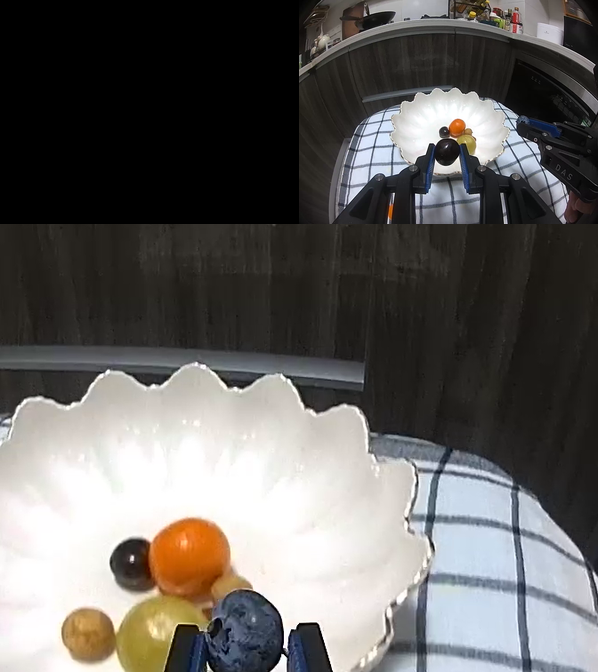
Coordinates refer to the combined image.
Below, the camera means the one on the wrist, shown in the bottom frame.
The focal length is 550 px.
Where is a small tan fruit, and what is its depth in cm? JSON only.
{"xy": [88, 635], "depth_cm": 26.0}
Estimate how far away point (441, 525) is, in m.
0.346
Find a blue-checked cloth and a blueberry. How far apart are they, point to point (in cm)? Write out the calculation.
Blue-checked cloth: pixel (506, 593), depth ≈ 29.8 cm
Blueberry: pixel (245, 637), depth ≈ 11.5 cm
Difference across the image ≈ 15.8 cm
Depth difference = 29.8 - 11.5 = 18.3 cm
Total distance = √(difference across the image² + depth difference²) = √(15.8² + 18.3²) = 24.2 cm
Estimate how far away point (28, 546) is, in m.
0.329
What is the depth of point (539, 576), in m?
0.304
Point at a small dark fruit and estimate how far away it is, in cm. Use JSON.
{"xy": [132, 563], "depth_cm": 29.8}
